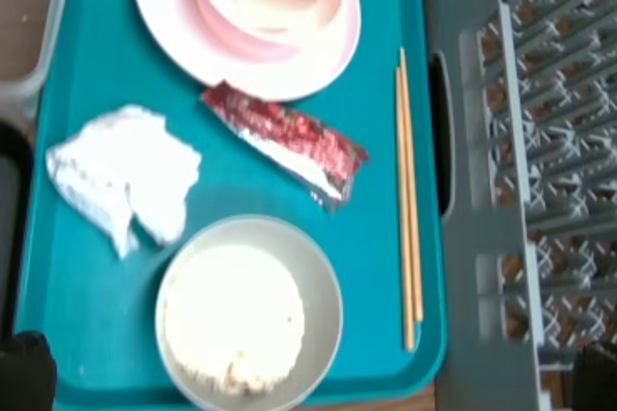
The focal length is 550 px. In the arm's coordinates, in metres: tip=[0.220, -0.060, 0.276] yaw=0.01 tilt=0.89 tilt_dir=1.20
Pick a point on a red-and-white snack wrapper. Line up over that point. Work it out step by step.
Red-and-white snack wrapper: at (293, 139)
Spot straight below the gripper: (127, 361)
Offset right in the picture ≈ 0.096 m
Offset up in the picture ≈ 0.155 m
Picture right, in the arm's axes = (cos(yaw), sin(yaw)) = (cos(0.01), sin(0.01)) = (1.000, 0.010)
Picture up, in the arm's axes = (-sin(yaw), cos(yaw)) = (-0.010, 1.000)
Move = offset right × picture right + offset up × picture up = 0.096 × (1.000, 0.010) + 0.155 × (-0.010, 1.000) = (0.094, 0.156) m
New position = tip + move = (0.220, -0.060) + (0.094, 0.156) = (0.314, 0.096) m
Distance to move = √(0.094² + 0.156²) = 0.182 m
Lined up to begin with (within 0.02 m)? 0.182 ≥ 0.02, so no
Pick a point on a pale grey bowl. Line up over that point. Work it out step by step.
Pale grey bowl: at (256, 231)
Spot straight below the gripper: (127, 361)
Offset right in the picture ≈ 0.070 m
Offset up in the picture ≈ 0.084 m
Picture right, in the arm's axes = (cos(yaw), sin(yaw)) = (cos(0.01), sin(0.01)) = (1.000, 0.010)
Picture up, in the arm's axes = (-sin(yaw), cos(yaw)) = (-0.010, 1.000)
Move = offset right × picture right + offset up × picture up = 0.070 × (1.000, 0.010) + 0.084 × (-0.010, 1.000) = (0.069, 0.085) m
New position = tip + move = (0.220, -0.060) + (0.069, 0.085) = (0.289, 0.025) m
Distance to move = √(0.069² + 0.085²) = 0.109 m
Lined up to begin with (within 0.02 m)? 0.109 ≥ 0.02, so no
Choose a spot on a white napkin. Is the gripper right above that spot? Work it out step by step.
White napkin: at (122, 167)
Spot straight below the gripper: (127, 361)
Offset right in the picture ≈ -0.021 m
Offset up in the picture ≈ 0.110 m
Picture right, in the arm's axes = (cos(yaw), sin(yaw)) = (cos(0.01), sin(0.01)) = (1.000, 0.010)
Picture up, in the arm's axes = (-sin(yaw), cos(yaw)) = (-0.010, 1.000)
Move = offset right × picture right + offset up × picture up = -0.021 × (1.000, 0.010) + 0.110 × (-0.010, 1.000) = (-0.022, 0.110) m
New position = tip + move = (0.220, -0.060) + (-0.022, 0.110) = (0.198, 0.050) m
Distance to move = √((-0.022)² + 0.110²) = 0.112 m
Lined up (within 0.02 m)? 0.112 ≥ 0.02, so no
